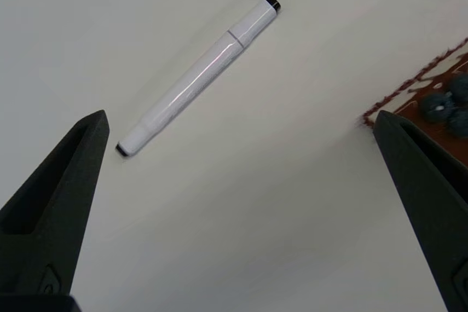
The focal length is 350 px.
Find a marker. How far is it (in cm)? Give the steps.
Pixel: (234, 41)
Edge pixels: (121, 154), (275, 0)
Apparent size = sqrt((275 - 121)^2 + (154 - 0)^2) = 218 px
Actual size ≈ 15.5 cm
Depth = focal length * actual size / apparent size = 350 * 15.5 / 218 = 24.9 cm
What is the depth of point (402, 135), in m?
0.104
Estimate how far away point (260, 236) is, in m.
0.258
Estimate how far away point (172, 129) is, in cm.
26.6
